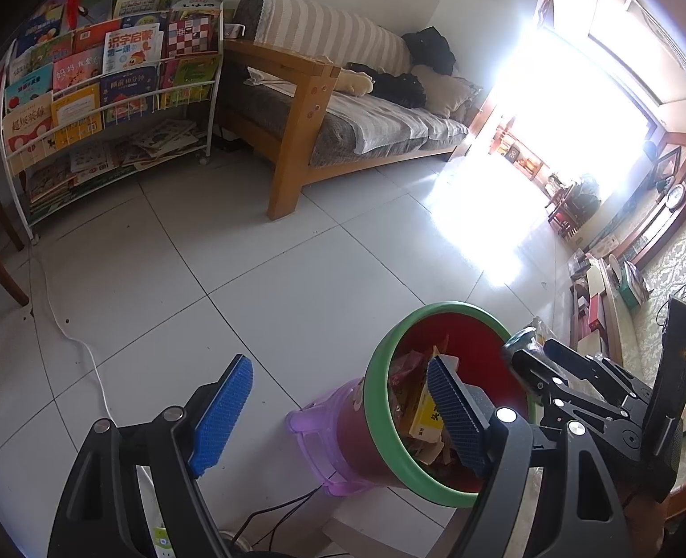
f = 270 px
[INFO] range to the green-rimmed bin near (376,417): 0.223 m.
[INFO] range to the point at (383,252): 1.085 m.
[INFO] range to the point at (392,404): 0.306 m.
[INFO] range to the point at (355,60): 1.213 m.
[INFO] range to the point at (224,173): 1.062 m.
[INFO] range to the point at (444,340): 0.357 m.
